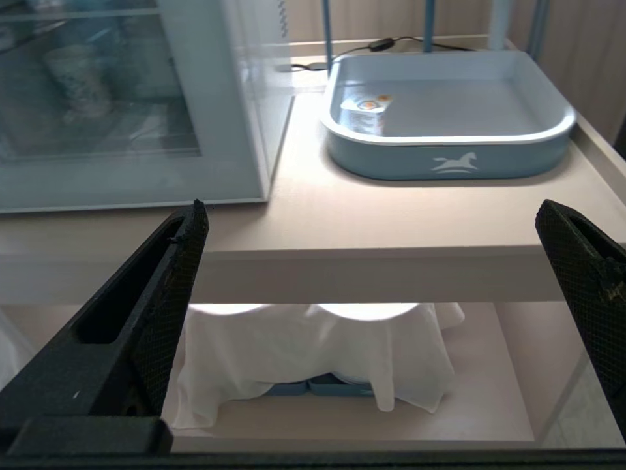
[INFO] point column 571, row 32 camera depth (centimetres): 92.3
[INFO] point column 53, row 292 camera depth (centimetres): 55.2
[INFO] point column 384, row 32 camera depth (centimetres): 96.7
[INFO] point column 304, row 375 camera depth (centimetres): 79.9
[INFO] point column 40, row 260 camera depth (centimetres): 51.1
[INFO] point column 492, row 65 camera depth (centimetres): 76.5
